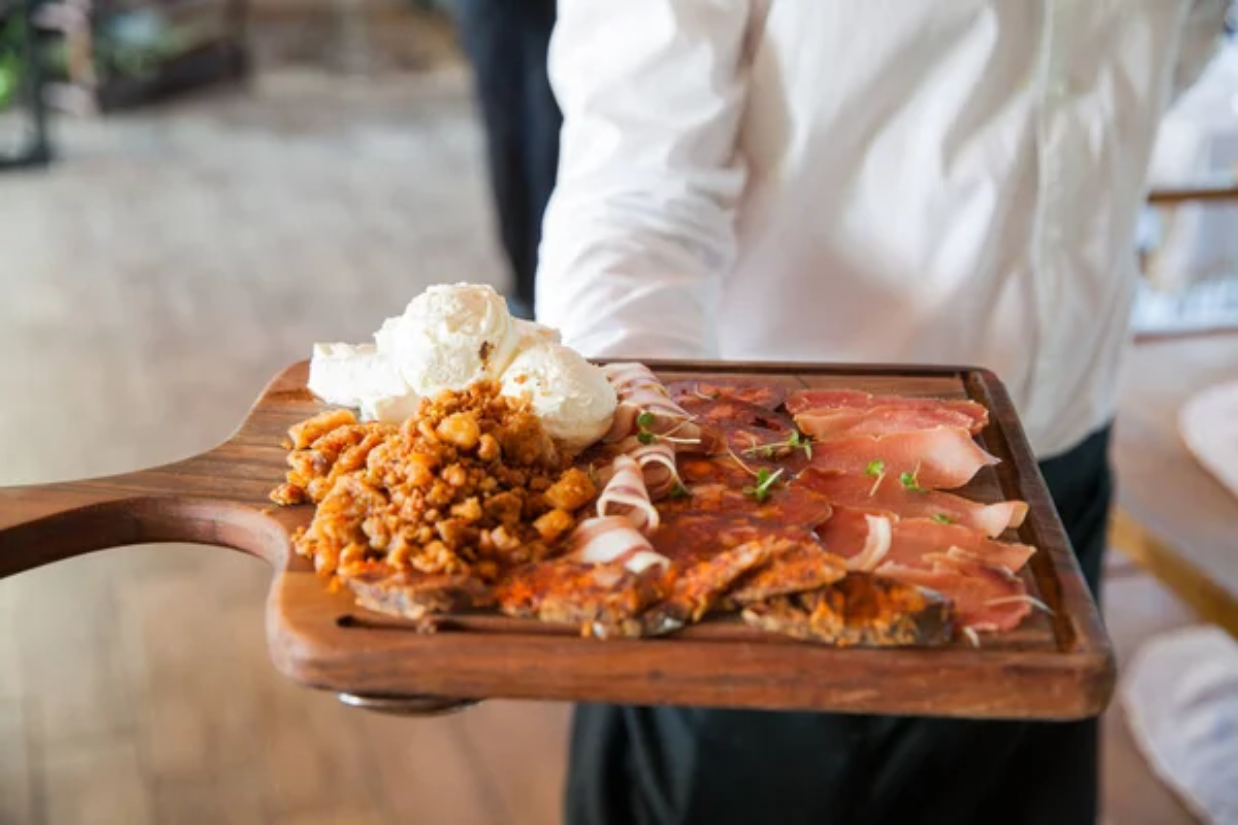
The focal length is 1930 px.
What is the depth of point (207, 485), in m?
0.849
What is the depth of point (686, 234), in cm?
98.7
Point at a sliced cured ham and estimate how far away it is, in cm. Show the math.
Position in the image: (913, 502)
Opposite edges: (795, 479), (1022, 522)
Apparent size = sqrt((1022 - 795)**2 + (522 - 479)**2) = 231 px
Physical size ~ 10.0 cm
Distance = focal length * physical size / apparent size = 1930 * 10.0 / 231 = 83.5 cm
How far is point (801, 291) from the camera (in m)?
1.060
